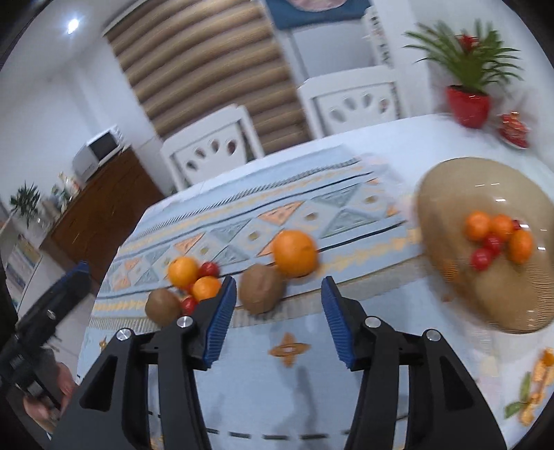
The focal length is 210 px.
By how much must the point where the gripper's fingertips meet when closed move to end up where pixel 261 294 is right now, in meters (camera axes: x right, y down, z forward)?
(-0.019, 0.038, 0.102)

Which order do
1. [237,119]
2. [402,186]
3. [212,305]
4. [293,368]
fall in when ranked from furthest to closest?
[237,119] → [402,186] → [293,368] → [212,305]

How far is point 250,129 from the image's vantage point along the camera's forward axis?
0.675m

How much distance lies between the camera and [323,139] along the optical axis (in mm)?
564

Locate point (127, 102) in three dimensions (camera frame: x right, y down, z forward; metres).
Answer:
(-1.375, -1.156, 1.351)

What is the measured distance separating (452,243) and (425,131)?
0.453 meters

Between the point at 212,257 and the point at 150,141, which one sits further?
the point at 150,141

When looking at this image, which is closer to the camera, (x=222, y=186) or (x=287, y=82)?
(x=222, y=186)

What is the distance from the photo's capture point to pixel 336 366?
176mm

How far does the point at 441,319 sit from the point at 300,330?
159mm

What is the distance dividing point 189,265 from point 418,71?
0.851 meters

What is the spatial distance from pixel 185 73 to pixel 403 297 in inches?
77.43

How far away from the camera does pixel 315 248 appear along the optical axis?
0.260 m

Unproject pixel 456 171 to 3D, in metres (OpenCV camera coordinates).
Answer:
(0.270, -0.086, 0.229)

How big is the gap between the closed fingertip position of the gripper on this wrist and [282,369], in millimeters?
132

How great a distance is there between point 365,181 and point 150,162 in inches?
82.63

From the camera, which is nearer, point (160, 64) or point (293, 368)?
point (293, 368)

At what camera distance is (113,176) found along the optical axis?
1268 millimetres

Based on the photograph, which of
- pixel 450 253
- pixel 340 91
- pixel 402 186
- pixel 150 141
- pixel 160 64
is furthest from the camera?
pixel 150 141

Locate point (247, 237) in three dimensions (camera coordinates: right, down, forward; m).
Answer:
(-0.050, 0.015, 0.360)

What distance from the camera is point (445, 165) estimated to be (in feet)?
0.753

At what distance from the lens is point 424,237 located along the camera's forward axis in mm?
179

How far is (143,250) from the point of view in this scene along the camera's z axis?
1.521ft

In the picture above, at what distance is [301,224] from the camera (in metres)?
0.333

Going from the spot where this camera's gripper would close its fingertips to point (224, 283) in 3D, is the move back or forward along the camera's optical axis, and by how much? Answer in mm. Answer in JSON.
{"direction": "back", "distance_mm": 19}

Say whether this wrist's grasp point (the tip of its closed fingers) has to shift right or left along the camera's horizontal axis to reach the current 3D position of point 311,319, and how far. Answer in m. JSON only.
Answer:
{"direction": "right", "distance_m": 0.038}

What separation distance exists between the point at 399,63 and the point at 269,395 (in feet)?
3.226
